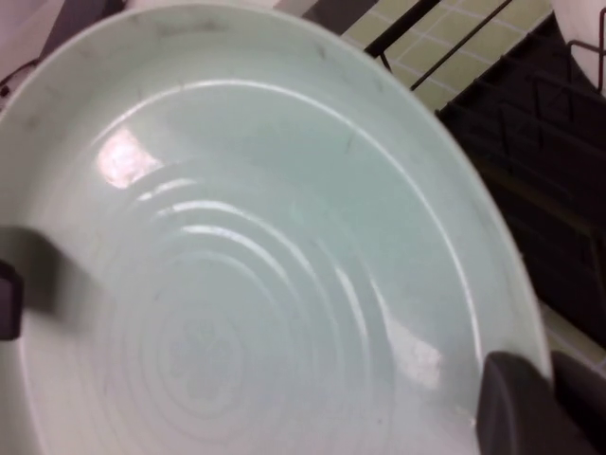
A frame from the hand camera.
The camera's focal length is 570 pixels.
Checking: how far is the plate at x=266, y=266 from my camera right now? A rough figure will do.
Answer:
Roughly 0.17 m from the viewpoint.
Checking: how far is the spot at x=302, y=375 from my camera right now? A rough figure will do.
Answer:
Roughly 0.17 m from the viewpoint.
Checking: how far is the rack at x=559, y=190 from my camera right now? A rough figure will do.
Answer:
Roughly 0.40 m from the viewpoint.
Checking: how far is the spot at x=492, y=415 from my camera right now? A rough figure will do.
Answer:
Roughly 0.11 m from the viewpoint.
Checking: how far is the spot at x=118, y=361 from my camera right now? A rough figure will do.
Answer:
Roughly 0.20 m from the viewpoint.
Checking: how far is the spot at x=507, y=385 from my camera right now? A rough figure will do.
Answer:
Roughly 0.10 m from the viewpoint.
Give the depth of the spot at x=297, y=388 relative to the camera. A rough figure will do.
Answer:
Roughly 0.17 m from the viewpoint.
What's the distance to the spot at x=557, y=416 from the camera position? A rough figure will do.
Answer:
The camera is 0.09 m from the spot at x=557, y=416.
